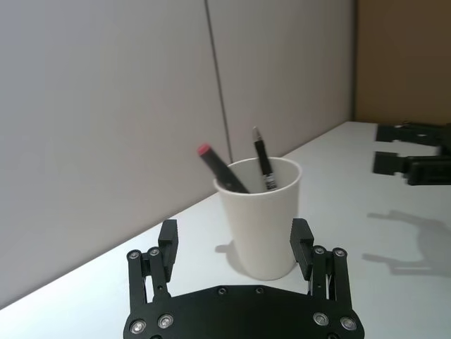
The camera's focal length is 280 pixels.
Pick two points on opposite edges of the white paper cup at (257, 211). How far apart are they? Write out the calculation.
Real size ≈ 13.1 cm
Opposite edges: (257, 159), (257, 278)
Size in pixels = 278 - 159 = 119 px
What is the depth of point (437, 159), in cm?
21.3
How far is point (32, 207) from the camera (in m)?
0.320
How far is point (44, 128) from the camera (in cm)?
31.2
